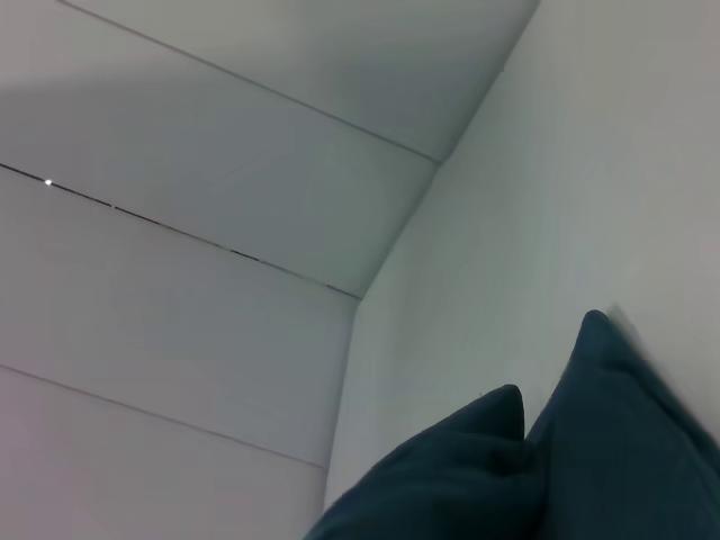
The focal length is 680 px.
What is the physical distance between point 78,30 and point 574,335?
2.877ft

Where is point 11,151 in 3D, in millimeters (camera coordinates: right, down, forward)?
(-615, -211, 1191)

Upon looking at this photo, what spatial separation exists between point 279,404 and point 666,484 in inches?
34.54

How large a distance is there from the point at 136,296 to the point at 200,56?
427 millimetres

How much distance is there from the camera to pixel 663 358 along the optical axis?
1.301 ft

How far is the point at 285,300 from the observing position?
1305mm

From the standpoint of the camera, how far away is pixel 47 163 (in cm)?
120.3

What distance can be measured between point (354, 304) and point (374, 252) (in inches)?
5.52

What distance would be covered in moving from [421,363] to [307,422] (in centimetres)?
38.9

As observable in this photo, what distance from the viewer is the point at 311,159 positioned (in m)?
1.138

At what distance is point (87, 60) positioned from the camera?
1.054 metres

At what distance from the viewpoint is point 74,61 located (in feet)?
3.471

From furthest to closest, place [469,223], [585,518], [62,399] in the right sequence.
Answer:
1. [62,399]
2. [469,223]
3. [585,518]

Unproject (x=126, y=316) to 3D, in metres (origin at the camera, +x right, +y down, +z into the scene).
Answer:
(-0.407, 0.074, 1.159)

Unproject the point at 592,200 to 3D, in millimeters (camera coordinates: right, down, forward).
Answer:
(183, -59, 557)

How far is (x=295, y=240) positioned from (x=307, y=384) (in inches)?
10.55

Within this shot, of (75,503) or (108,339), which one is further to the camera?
(108,339)

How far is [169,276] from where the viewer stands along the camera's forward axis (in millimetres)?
1239

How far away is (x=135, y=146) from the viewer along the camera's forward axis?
1159mm

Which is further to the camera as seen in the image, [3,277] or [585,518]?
[3,277]

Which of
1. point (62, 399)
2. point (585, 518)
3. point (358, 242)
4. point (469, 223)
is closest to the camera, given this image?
point (585, 518)

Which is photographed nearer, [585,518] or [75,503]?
[585,518]

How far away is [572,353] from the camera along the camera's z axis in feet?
1.597
